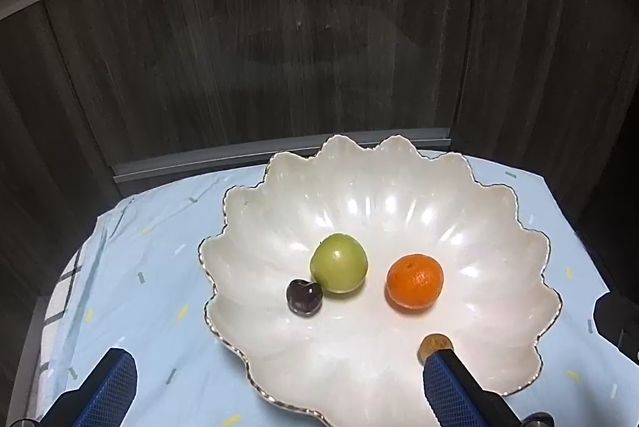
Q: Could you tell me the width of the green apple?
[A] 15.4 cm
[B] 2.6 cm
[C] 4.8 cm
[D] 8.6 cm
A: [C]
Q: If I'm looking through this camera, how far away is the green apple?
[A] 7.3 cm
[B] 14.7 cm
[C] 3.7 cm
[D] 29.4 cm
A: [D]
